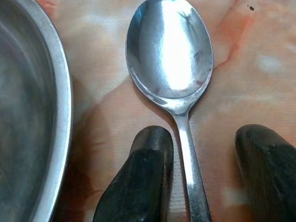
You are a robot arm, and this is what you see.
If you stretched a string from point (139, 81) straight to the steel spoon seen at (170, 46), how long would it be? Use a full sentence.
The direct distance between point (139, 81) and the steel spoon seen at (170, 46) works out to 2.2 cm.

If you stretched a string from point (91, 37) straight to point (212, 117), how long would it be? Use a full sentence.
The direct distance between point (91, 37) and point (212, 117) works out to 7.6 cm.

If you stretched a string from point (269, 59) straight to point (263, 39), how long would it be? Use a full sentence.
The direct distance between point (269, 59) and point (263, 39) works out to 1.3 cm.

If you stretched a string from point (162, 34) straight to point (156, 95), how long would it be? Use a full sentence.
The direct distance between point (162, 34) and point (156, 95) works out to 3.0 cm.

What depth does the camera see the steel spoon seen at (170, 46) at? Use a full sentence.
The range from the camera to the steel spoon seen at (170, 46) is 11.5 cm.

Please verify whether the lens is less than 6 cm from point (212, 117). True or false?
false

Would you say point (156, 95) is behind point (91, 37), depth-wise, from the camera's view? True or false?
false

